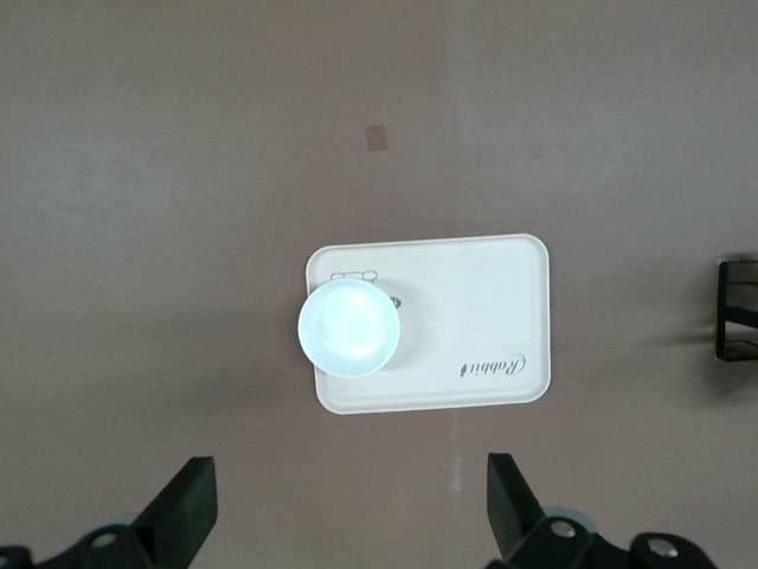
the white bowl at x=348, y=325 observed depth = 579 millimeters
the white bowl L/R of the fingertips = left
